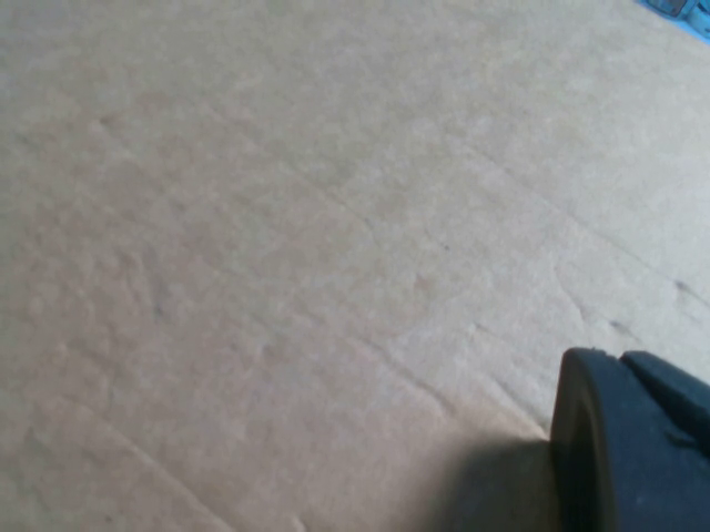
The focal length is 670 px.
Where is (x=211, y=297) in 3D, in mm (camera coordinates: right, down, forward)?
(-30, 5, 147)

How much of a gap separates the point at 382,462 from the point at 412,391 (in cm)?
1.9

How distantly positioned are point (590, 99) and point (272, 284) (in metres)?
0.155

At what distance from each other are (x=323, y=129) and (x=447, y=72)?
6.1cm

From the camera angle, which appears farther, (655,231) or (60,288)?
(655,231)

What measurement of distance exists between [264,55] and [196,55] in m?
0.021

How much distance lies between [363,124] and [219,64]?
46mm

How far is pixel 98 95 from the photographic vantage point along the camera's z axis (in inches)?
6.91

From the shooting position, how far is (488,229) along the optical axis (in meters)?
0.188

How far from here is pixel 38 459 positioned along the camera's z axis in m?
0.117

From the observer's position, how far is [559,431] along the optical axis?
121mm

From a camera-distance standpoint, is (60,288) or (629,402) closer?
(629,402)

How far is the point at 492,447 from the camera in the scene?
14.4 cm

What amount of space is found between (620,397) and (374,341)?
0.062 meters

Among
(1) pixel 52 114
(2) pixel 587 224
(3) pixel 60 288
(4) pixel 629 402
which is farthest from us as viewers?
(2) pixel 587 224

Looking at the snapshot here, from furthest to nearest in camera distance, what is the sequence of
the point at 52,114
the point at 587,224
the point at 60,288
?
the point at 587,224 → the point at 52,114 → the point at 60,288

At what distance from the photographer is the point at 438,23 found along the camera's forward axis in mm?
250

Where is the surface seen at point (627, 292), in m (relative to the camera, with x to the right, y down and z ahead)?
(0.077, 0.005, 0.188)

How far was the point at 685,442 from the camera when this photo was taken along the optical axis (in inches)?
3.51

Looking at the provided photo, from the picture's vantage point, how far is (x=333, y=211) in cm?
17.5

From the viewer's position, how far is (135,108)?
6.97 inches

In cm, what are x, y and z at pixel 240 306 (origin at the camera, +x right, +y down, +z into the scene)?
(-2.4, 0.7, 14.8)

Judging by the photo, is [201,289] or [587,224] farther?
[587,224]
